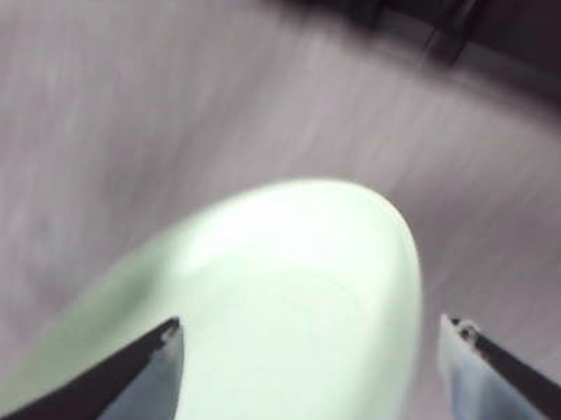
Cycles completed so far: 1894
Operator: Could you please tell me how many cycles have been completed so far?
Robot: 1894 cycles
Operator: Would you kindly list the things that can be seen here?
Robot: Pale green dish, two gripper fingers, dark object at the top right
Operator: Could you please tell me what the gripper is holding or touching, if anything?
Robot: A pale green, plate-like dish is between the gripper's fingers, but it isn't clear whether it is being gripped.
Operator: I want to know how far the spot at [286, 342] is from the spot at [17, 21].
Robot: Approx. 38.2cm
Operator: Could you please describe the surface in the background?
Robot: A blurry greyish surface
